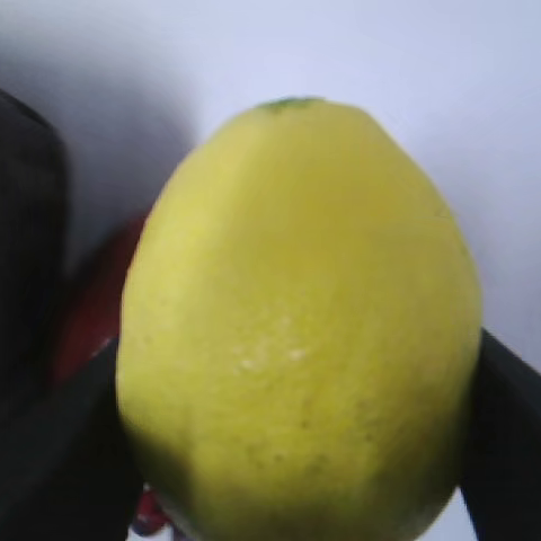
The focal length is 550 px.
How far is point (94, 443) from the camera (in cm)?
7.8
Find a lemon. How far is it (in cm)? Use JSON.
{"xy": [300, 327], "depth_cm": 7.2}
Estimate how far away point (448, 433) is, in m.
0.085
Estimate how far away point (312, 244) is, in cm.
7.5
